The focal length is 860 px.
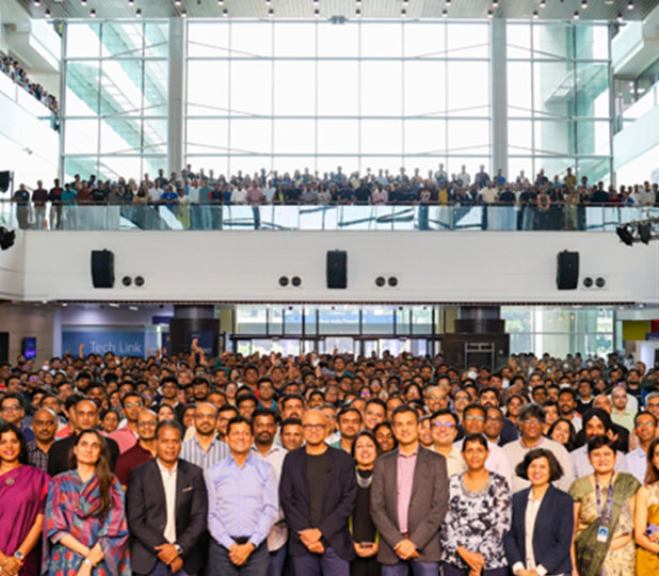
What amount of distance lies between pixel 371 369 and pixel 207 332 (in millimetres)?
7398

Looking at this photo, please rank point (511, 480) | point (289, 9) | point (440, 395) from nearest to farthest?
1. point (511, 480)
2. point (440, 395)
3. point (289, 9)

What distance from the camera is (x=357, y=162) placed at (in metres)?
31.3

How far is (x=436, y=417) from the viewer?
6210 millimetres

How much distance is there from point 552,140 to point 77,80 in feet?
58.7

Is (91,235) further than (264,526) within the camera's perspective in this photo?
Yes

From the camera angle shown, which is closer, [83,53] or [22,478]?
[22,478]

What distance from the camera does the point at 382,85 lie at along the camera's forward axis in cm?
3154

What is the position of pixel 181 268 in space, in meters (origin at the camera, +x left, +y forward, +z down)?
(3.83, 22.38, -0.51)

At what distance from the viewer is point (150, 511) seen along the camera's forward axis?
5505 mm

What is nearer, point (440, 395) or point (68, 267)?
point (440, 395)

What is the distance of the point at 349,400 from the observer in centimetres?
915

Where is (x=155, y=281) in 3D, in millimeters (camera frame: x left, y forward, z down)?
(4524, 22378, -182)

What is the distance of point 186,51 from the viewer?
3146cm

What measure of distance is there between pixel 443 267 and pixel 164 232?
7.30m

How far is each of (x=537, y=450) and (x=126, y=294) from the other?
60.4 feet

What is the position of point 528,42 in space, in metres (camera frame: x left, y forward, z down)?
(-7.38, 31.70, -9.13)

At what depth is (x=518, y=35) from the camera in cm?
3168

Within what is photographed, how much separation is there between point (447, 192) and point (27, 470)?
1823cm

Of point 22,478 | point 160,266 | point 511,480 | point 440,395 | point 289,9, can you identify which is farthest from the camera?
point 289,9

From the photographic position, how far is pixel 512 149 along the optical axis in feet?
104

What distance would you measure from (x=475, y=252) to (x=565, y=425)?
15238 millimetres

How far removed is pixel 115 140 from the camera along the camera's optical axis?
105ft
